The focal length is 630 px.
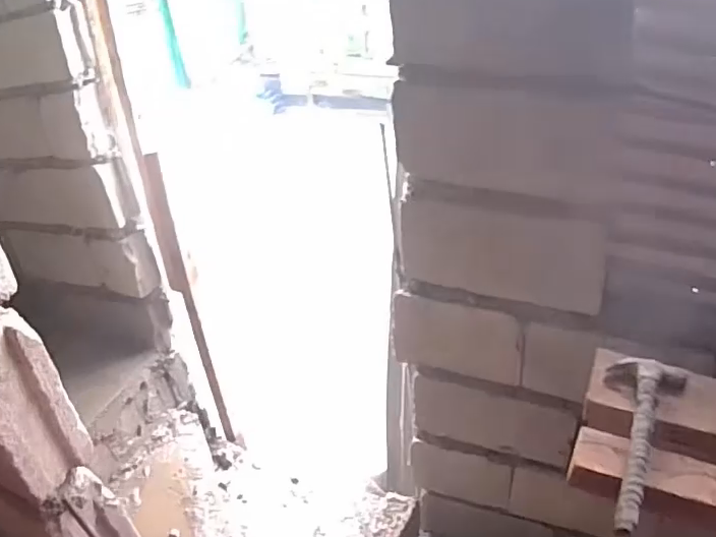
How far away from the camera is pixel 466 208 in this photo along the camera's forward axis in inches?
43.87

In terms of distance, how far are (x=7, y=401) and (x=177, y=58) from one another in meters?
6.471

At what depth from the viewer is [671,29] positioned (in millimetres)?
881

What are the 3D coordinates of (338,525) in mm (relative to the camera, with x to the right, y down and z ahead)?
(-51, 744, 1711)

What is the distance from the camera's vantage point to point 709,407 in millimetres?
762

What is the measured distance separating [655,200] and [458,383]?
58.6 cm

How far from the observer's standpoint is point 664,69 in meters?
0.925

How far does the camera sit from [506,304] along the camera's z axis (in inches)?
46.26

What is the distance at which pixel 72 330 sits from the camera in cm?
184.8

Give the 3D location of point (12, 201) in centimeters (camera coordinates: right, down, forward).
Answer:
(-99.7, -23.7, 162.9)

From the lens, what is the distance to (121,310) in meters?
1.724

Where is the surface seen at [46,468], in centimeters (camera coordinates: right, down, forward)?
(-31.9, 19.5, 55.7)

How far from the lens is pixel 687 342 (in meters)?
1.088

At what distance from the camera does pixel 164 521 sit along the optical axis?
1504mm
